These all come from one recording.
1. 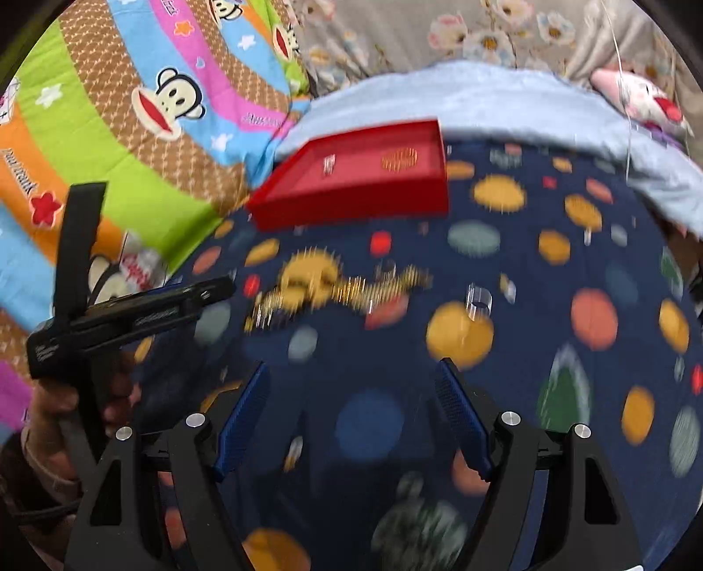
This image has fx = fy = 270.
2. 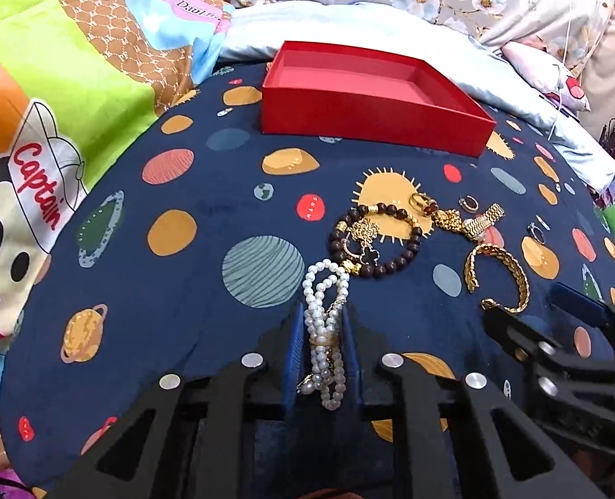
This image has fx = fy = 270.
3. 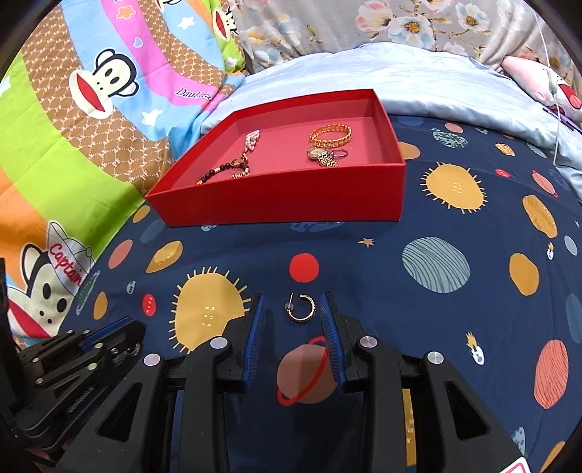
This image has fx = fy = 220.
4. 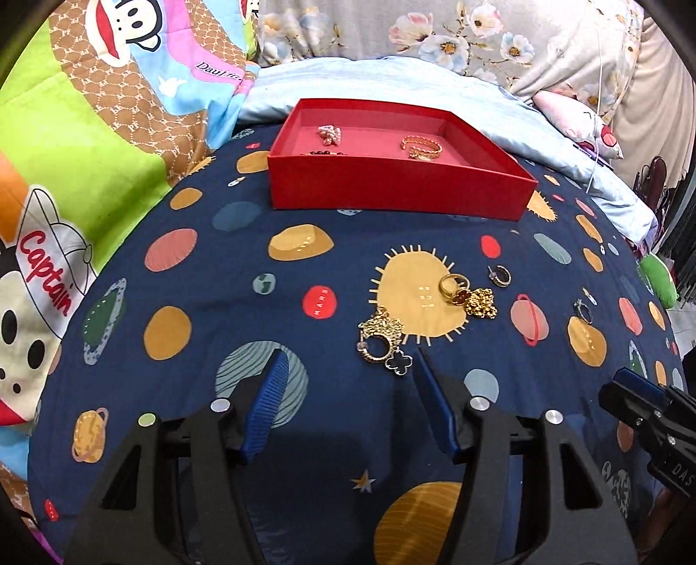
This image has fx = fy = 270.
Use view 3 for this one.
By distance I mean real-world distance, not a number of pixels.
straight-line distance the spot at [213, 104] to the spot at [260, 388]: 572 millimeters
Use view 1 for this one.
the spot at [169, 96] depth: 389 millimeters
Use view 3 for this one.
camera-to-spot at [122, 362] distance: 131 millimeters
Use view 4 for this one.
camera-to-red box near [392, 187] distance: 200 millimeters
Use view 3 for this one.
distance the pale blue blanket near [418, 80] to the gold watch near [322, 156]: 377 millimeters
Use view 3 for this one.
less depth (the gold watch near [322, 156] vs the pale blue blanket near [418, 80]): The gold watch
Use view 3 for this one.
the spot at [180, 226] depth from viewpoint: 227 millimeters
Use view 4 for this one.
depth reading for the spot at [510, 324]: 154 millimeters
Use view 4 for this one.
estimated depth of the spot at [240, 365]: 126 millimeters
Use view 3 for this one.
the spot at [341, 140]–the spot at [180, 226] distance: 212 millimeters
